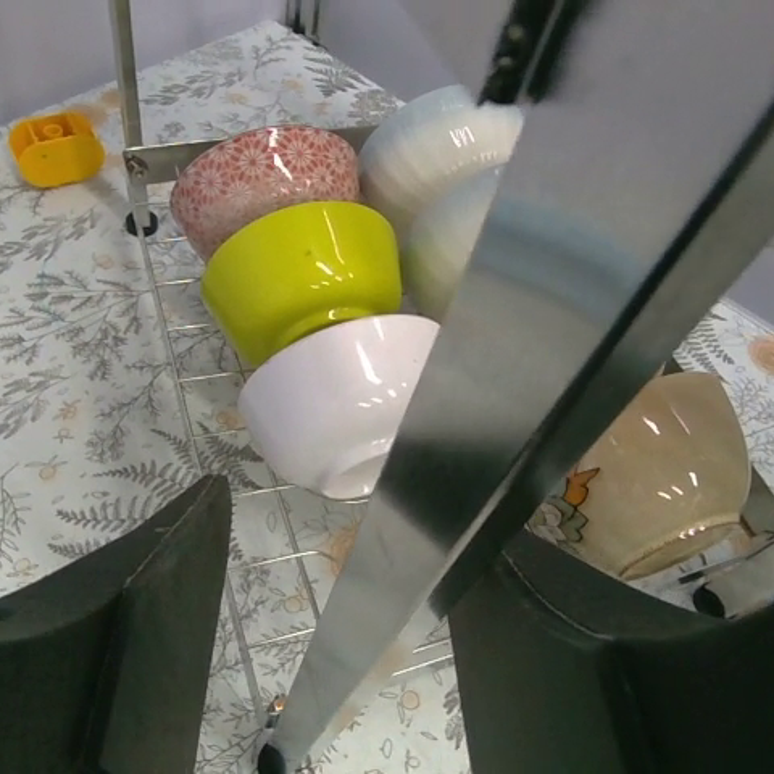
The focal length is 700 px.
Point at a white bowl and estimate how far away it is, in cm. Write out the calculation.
Pixel: (324, 395)
Edge pixels: (290, 482), (357, 320)
Apparent span = sqrt((357 - 290)^2 + (482 - 320)^2) = 175 px
Actual span: about 8.2 cm
Depth = focal length * actual span / apparent span = 700 * 8.2 / 175 = 32.8 cm
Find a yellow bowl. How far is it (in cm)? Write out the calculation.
Pixel: (300, 274)
Edge pixels: (210, 310), (394, 238)
Apparent span = sqrt((394 - 210)^2 + (310 - 238)^2) = 198 px
Actual span: about 10.2 cm
Depth = focal length * actual span / apparent span = 700 * 10.2 / 198 = 36.1 cm
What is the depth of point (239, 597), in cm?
36.9
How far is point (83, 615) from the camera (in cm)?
7.2
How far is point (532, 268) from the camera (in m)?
0.061
